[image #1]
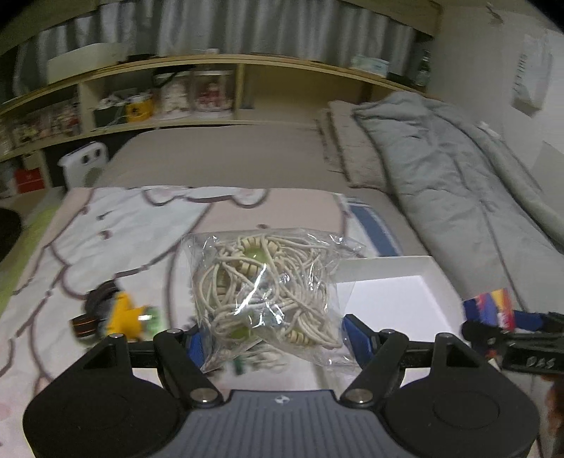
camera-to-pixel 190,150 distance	0.776 metres
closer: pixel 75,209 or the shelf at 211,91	Pixel 75,209
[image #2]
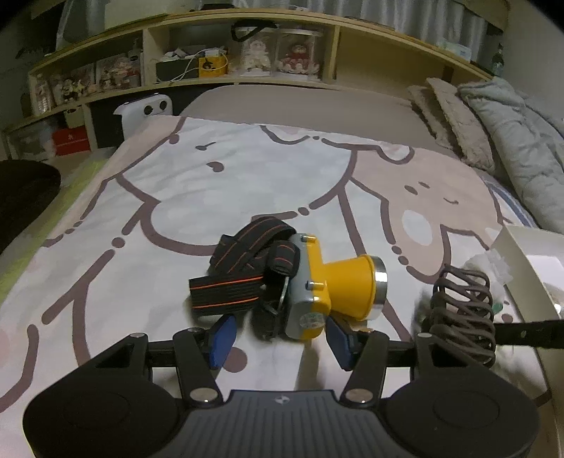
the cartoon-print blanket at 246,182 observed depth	0.309 metres
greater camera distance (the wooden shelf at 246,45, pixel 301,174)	The wooden shelf at 246,45
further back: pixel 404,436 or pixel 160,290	Pixel 160,290
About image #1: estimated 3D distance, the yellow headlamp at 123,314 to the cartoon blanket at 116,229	0.239 metres
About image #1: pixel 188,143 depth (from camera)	0.807 metres
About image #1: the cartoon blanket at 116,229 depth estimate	0.458 metres
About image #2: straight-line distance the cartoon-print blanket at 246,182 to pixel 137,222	0.139 metres
